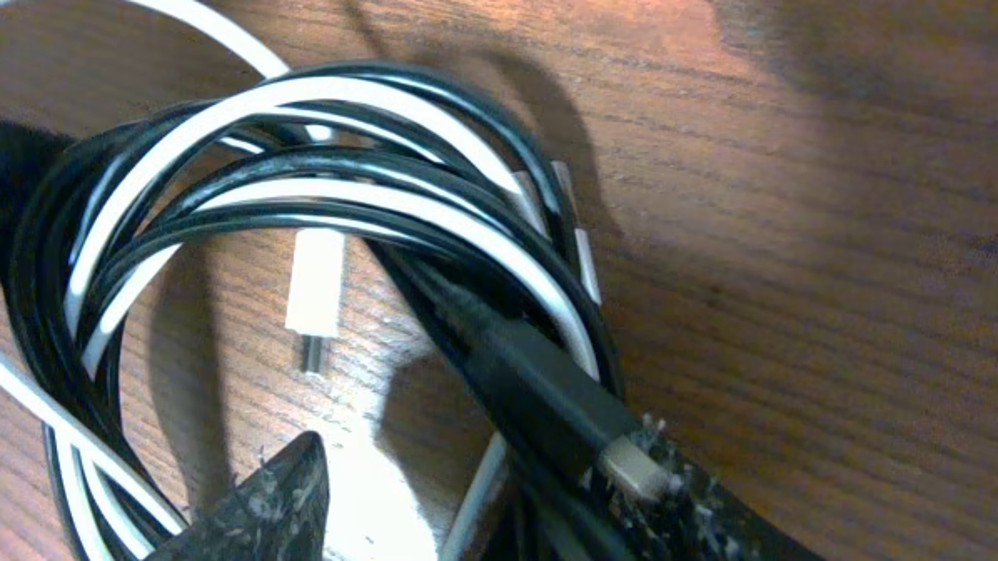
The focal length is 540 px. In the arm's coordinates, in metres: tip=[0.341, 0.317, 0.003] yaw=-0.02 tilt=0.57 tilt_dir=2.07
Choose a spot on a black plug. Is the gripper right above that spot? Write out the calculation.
Black plug: at (573, 403)
Spot straight below the gripper: (469, 479)
Error right in the image ~ 0.022 m
Error up in the image ~ 0.019 m
Image right, in the arm's axes = (cos(yaw), sin(yaw)) = (cos(-0.02), sin(-0.02)) = (1.000, -0.020)
Image up, in the arm's axes = (-sin(yaw), cos(yaw)) = (0.020, 1.000)
Move = error right * image right + error up * image up = 0.022 * (1.000, -0.020) + 0.019 * (0.020, 1.000) = (0.022, 0.019) m
Goal = tip + move = (0.341, 0.317) + (0.022, 0.019) = (0.363, 0.336) m
Length of the move = sqrt(0.022**2 + 0.019**2) = 0.029 m
Lined up (within 0.02 m)? 0.029 >= 0.02, so no
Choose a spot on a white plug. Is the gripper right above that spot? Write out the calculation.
White plug: at (312, 308)
Spot straight below the gripper: (469, 479)
Error right in the image ~ -0.034 m
Error up in the image ~ 0.032 m
Image right, in the arm's axes = (cos(yaw), sin(yaw)) = (cos(-0.02), sin(-0.02)) = (1.000, -0.020)
Image up, in the arm's axes = (-sin(yaw), cos(yaw)) = (0.020, 1.000)
Move = error right * image right + error up * image up = -0.034 * (1.000, -0.020) + 0.032 * (0.020, 1.000) = (-0.033, 0.033) m
Goal = tip + move = (0.341, 0.317) + (-0.033, 0.033) = (0.308, 0.350) m
Length of the move = sqrt((-0.033)**2 + 0.033**2) = 0.047 m
Lined up (within 0.02 m)? 0.047 >= 0.02, so no
